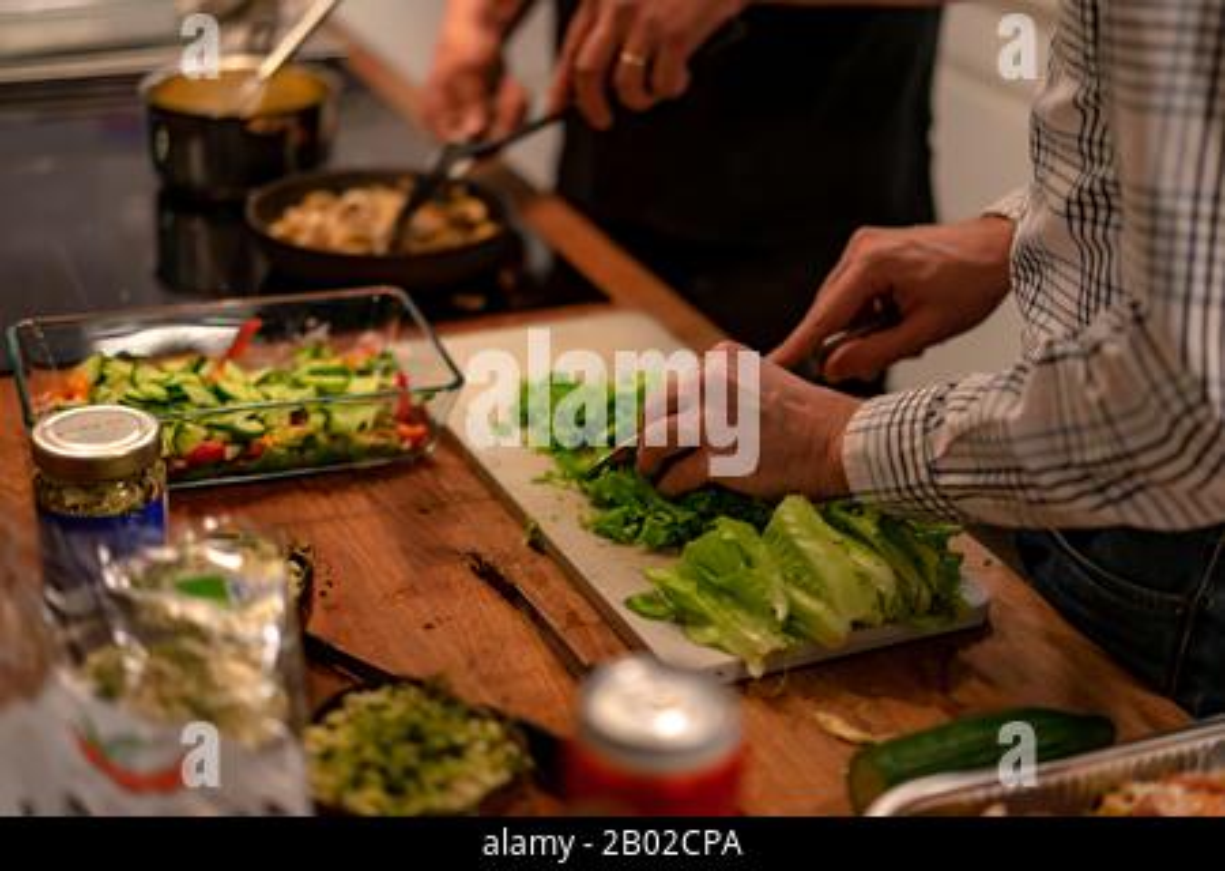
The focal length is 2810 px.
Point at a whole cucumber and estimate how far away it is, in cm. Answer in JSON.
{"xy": [970, 747], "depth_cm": 169.8}
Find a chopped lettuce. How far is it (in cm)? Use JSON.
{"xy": [804, 581], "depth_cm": 183.3}
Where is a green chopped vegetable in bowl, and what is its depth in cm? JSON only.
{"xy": [409, 752], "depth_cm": 161.5}
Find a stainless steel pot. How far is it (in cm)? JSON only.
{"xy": [232, 137], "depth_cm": 258.0}
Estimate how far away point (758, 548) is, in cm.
184.4
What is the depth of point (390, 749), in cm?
161.6
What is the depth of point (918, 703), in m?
1.806
